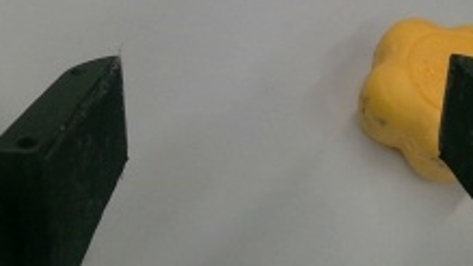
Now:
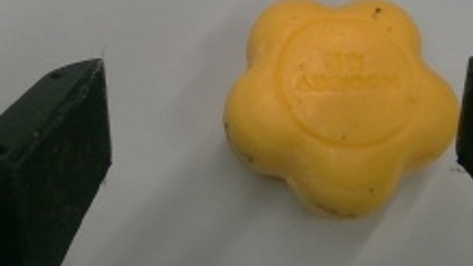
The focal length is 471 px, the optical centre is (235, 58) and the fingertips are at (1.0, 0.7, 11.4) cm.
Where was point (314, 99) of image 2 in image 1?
[435, 83]
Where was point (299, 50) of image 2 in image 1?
[423, 51]
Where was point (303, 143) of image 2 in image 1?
[427, 111]
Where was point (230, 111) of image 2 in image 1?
[370, 87]
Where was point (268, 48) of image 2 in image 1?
[400, 47]
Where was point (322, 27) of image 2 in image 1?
[440, 38]
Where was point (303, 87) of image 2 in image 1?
[427, 74]
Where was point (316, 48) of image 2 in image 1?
[435, 51]
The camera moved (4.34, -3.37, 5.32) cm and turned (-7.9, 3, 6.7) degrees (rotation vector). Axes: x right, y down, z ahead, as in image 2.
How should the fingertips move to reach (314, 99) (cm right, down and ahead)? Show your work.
Match in image 1: (435, 83)
Lens distortion: small
Corrected for the turn = (435, 83) rotated by (7.9, -3, -6.7) degrees = (405, -4)
Parallax in y = -4 - 99 = -103 px
Pixels from centre = -4 - 58 = -62 px
Depth = (focal length * move down - pixels from centre * move ahead) / parallax = (471 * (-3.37) - (-62) * 5.32) / (-103) = (-1587.27 - (-329.84)) / (-103) = -1257.43 / (-103) = 12.2 cm
Right of the camera = (x - centre x) * depth / focal length = (314 - 235) * 12.2 / 471 = 2.0 cm
Down from the camera = (y - centre y) * depth / focal length = (99 - 58) * 12.2 / 471 = 1.1 cm
Offset = (right, down, depth) - fingertips = (2.0, 1.1, 12.2) - (1.0, 0.7, 11.4) = (1.0, 0.4, 0.8) cm
Would the fingertips close on that exact spot? maybe
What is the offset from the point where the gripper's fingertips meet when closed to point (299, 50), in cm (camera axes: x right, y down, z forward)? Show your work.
Match in image 1: (423, 51)
Lens distortion: small
Corrected for the turn = (423, 51) rotated by (7.9, -3, -6.7) degrees = (392, -34)
Parallax in x = 392 - 299 = 93 px
Pixels from centre = 392 - 235 = 157 px
Depth = (focal length * move right - pixels from centre * move ahead) / parallax = (471 * 4.34 - 157 * 5.32) / 93 = (2044.14 - 835.24) / 93 = 1208.9 / 93 = 13.0 cm
Right of the camera = (x - centre x) * depth / focal length = (299 - 235) * 13.0 / 471 = 1.8 cm
Down from the camera = (y - centre y) * depth / focal length = (50 - 58) * 13.0 / 471 = -0.2 cm
Offset = (right, down, depth) - fingertips = (1.8, -0.2, 13.0) - (1.0, 0.7, 11.4) = (0.8, -0.9, 1.6) cm
Would the fingertips close on that exact spot? no
